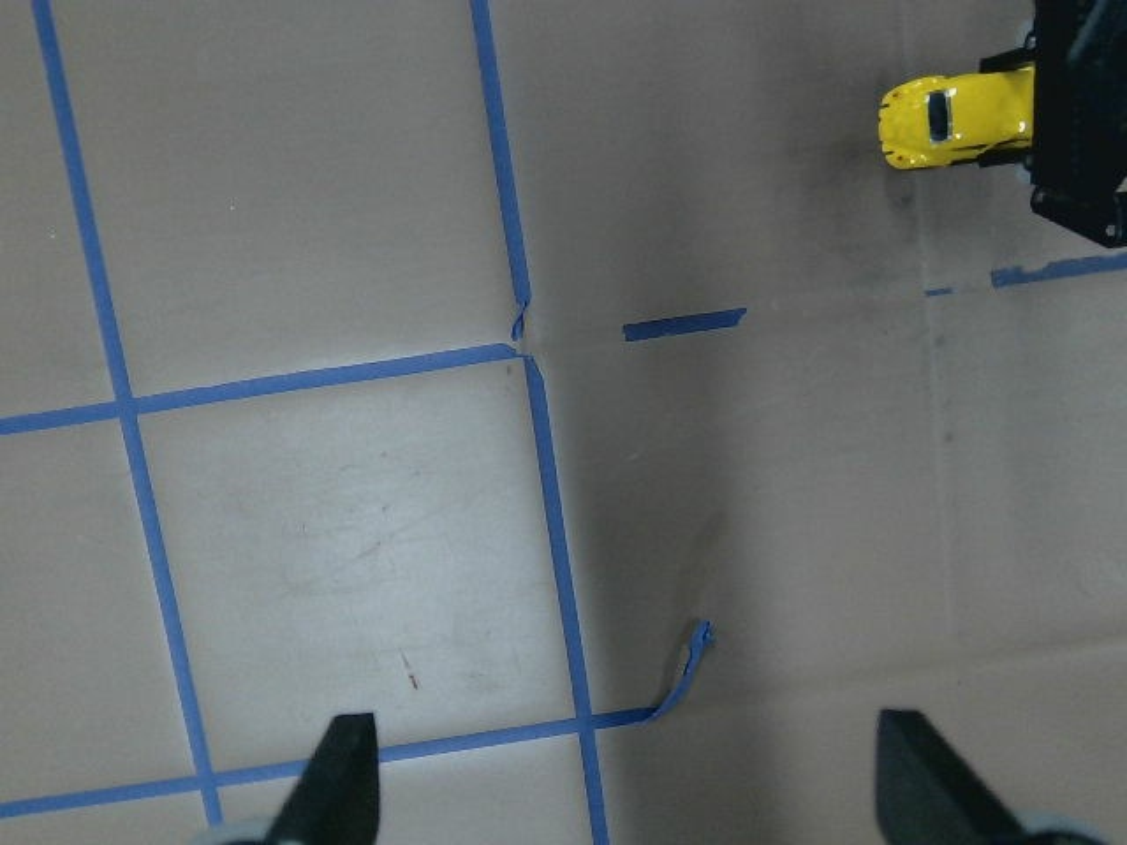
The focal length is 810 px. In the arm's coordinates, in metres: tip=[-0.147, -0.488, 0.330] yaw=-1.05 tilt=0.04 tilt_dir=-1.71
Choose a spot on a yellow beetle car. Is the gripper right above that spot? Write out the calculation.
Yellow beetle car: at (941, 122)
Where the gripper would land: (571, 448)
Error right in the image ≈ 0.188 m
Error up in the image ≈ 0.177 m
Image right, in the arm's axes = (cos(yaw), sin(yaw)) = (cos(-1.05), sin(-1.05)) = (0.498, -0.867)
Image up, in the arm's axes = (-sin(yaw), cos(yaw)) = (0.867, 0.498)
Move = error right × image right + error up × image up = 0.188 × (0.498, -0.867) + 0.177 × (0.867, 0.498) = (0.247, -0.075) m
New position = tip + move = (-0.147, -0.488) + (0.247, -0.075) = (0.100, -0.563) m
Distance to move = √(0.247² + (-0.075)²) = 0.258 m
Lined up (within 0.02 m)? 0.258 ≥ 0.02, so no
